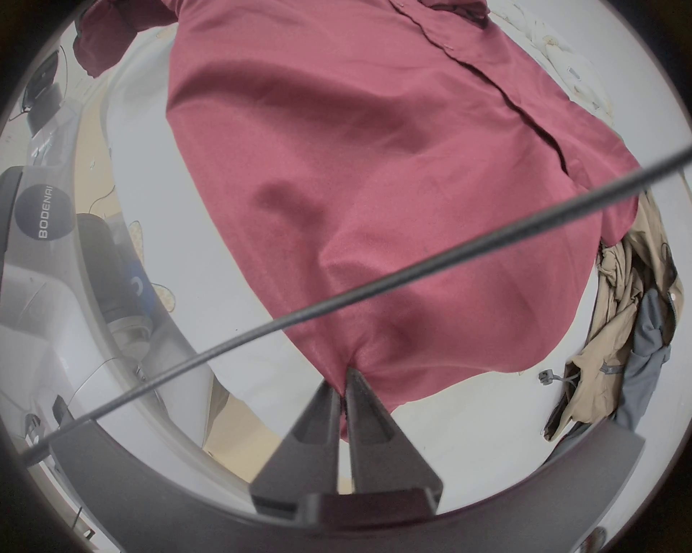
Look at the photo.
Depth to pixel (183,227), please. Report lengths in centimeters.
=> The camera is 9 centimeters from pixel (183,227).
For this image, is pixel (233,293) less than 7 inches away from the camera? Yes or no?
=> yes
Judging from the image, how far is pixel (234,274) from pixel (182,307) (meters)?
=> Approximately 0.04 meters.
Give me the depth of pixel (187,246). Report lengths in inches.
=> 3 inches from the camera.
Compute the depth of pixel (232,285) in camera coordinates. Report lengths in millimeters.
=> 89 millimeters from the camera.
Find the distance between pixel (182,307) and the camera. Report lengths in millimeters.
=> Close to 88 millimeters.
